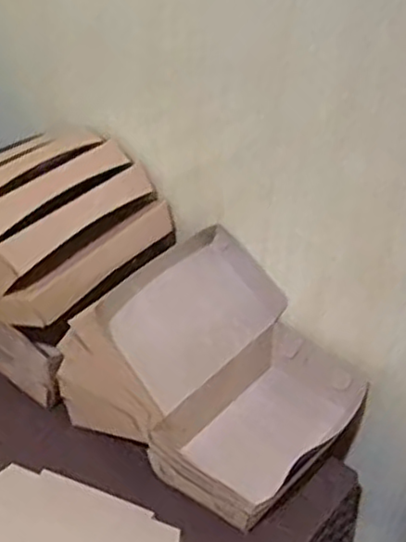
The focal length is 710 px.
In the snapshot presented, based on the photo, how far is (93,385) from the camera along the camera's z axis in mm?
595

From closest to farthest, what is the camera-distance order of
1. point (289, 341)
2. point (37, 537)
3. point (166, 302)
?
point (37, 537) < point (166, 302) < point (289, 341)

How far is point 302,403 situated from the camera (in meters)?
0.657

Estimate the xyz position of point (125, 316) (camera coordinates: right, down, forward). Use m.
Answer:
(-0.064, 0.039, 0.594)

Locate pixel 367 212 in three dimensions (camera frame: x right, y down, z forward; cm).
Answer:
(14.4, -5.0, 61.4)

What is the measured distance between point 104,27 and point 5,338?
29.6 cm

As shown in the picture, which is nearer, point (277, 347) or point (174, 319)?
point (174, 319)

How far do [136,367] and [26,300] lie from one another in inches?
4.21

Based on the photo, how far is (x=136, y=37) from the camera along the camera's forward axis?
655 mm

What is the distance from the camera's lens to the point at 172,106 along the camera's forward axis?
2.184 feet

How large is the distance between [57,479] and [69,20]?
0.422 m

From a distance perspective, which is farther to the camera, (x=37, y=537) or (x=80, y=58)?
(x=80, y=58)

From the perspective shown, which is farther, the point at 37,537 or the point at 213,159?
the point at 213,159

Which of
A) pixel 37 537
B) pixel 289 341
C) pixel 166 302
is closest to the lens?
pixel 37 537

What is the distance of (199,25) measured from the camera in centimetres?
61.5

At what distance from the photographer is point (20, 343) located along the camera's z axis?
648 millimetres

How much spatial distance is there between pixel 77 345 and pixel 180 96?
0.244 metres

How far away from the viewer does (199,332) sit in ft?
2.082

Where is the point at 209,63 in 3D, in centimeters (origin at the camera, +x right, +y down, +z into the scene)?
(0.6, -17.8, 62.9)

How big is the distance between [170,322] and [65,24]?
30.6cm

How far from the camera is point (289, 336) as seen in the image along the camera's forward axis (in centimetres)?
68.4

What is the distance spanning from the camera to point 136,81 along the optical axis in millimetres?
675

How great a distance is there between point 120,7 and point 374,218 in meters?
0.290
